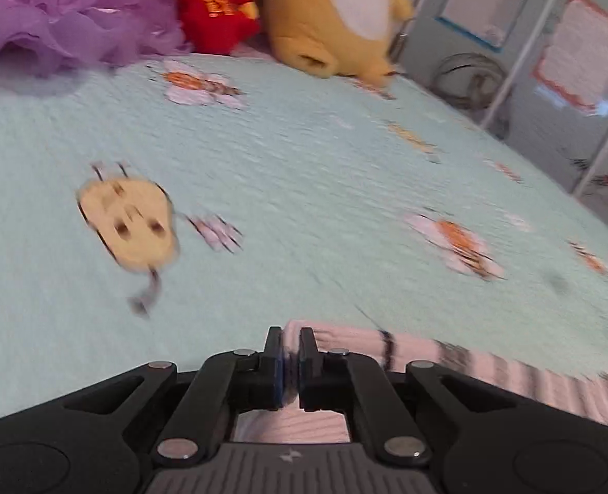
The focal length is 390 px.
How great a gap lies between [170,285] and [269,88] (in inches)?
16.20

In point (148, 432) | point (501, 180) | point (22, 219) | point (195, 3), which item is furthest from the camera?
point (501, 180)

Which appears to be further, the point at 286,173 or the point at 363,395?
the point at 286,173

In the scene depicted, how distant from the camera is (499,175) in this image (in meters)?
0.698

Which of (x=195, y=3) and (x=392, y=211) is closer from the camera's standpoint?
(x=392, y=211)

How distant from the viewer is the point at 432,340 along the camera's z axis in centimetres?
23.7

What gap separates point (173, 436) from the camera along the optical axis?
6.2 cm

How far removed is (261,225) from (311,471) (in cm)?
22.6

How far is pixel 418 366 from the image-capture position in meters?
0.093

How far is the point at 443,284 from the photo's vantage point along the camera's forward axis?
31.0 centimetres

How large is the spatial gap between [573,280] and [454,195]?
226 millimetres

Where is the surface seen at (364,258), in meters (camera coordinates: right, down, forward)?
(0.046, 0.009, 0.292)

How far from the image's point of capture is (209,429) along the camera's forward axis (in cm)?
6.5

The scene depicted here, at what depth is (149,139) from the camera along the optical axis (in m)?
0.301

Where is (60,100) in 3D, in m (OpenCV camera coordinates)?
(-0.228, -0.138, 0.293)

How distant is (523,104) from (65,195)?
2.240 metres

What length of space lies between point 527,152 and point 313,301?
2166 millimetres

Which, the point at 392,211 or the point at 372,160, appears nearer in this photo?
the point at 392,211

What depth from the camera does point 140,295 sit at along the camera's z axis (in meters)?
0.188

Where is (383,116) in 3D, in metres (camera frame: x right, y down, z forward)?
(0.144, -0.231, 0.653)

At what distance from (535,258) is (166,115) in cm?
47.9

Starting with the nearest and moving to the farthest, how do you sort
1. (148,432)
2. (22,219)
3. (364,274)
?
(148,432) → (22,219) → (364,274)

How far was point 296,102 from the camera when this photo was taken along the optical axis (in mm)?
520
